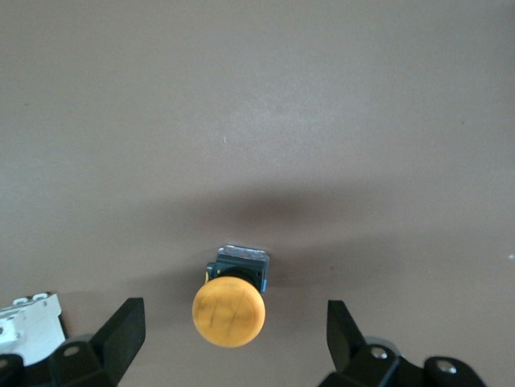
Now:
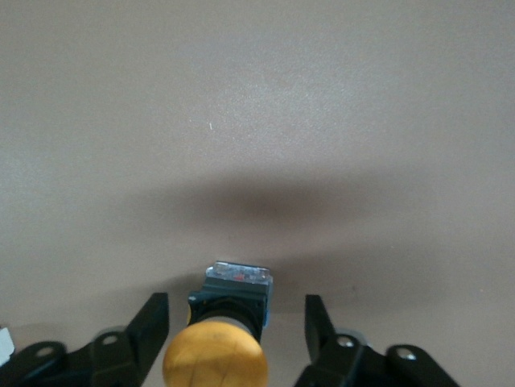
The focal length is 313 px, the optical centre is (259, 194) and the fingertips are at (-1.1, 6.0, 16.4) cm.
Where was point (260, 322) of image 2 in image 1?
[259, 286]
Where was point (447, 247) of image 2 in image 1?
[404, 239]
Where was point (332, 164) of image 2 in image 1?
[317, 171]
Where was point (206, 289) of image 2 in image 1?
[219, 262]
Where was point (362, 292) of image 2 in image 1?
[338, 271]
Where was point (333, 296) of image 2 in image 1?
[316, 273]
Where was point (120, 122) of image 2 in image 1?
[154, 134]
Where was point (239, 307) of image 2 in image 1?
[244, 273]
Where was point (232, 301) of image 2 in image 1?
[239, 269]
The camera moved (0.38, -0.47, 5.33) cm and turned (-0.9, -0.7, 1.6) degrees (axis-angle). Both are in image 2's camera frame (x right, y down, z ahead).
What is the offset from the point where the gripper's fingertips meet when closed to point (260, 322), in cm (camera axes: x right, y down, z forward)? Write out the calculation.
Same point in image 1: (259, 286)
Lens distortion: small
Corrected for the turn = (259, 286) rotated by (0.9, 0.7, -1.6) degrees = (265, 281)
Shift in y = 281 − 322 = -41 px
Pixels from centre = 281 − 194 = 87 px
Depth = (focal length × move down − pixels from centre × move ahead) / shift = (313 × (-0.47) − 87 × 5.33) / (-41) = (-147.11 − 463.71) / (-41) = -610.82 / (-41) = 14.9 cm
Right of the camera = (x − centre x) × depth / focal length = (260 − 259) × 14.9 / 313 = 0.0 cm
Down from the camera = (y − centre y) × depth / focal length = (322 − 194) × 14.9 / 313 = 6.1 cm
From the fingertips = (right, down, depth) − fingertips = (0.0, 6.1, 14.9) − (-1.1, 6.0, 16.4) = (1.1, 0.1, -1.5) cm
Between the fingers? yes
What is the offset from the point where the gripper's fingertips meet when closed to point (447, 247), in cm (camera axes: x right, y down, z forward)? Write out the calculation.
Same point in image 1: (404, 239)
Lens distortion: small
Corrected for the turn = (404, 239) rotated by (0.9, 0.7, -1.6) degrees = (410, 230)
Shift in x = 410 − 447 = -37 px
Pixels from centre = 410 − 259 = 151 px
Depth = (focal length × move right − pixels from centre × move ahead) / shift = (313 × 0.38 − 151 × 5.33) / (-37) = (118.94 − 804.83) / (-37) = -685.89 / (-37) = 18.5 cm
Right of the camera ≈ 11.3 cm
Down from the camera ≈ 3.2 cm
From the fingertips = (right, down, depth) − fingertips = (11.3, 3.2, 18.5) − (-1.1, 6.0, 16.4) = (12.4, -2.8, 2.1) cm
Between the fingers? no
